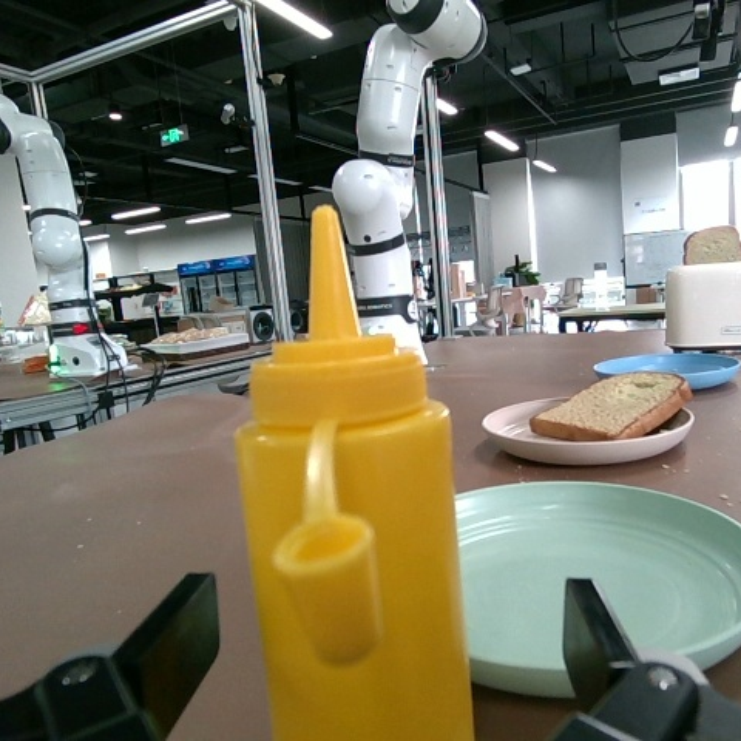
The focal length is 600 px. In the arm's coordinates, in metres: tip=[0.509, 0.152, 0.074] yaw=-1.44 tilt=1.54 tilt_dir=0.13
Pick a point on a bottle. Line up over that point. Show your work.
Bottle: at (351, 541)
Where the gripper would land: below the picture
Gap right in the picture: about -0.002 m
Gap up in the picture: about -0.049 m (measured parallel to the ground, though from here the point appears above the landing spot)
Picture right, in the arm's axes = (cos(yaw), sin(yaw)) = (cos(-1.44), sin(-1.44)) = (0.130, -0.991)
Picture up, in the arm's axes = (-sin(yaw), cos(yaw)) = (0.991, 0.130)
Move = gap right * picture right + gap up * picture up = -0.002 * (0.130, -0.991) + (-0.049) * (0.991, 0.130) = (-0.049, -0.004) m
Target = tip + move = (0.509, 0.152) + (-0.049, -0.004) = (0.460, 0.148) m
Distance to move = sqrt((-0.049)^2 + (-0.004)^2) = 0.049 m
Lined up already (within 0.02 m)? 0.049 >= 0.02, so no
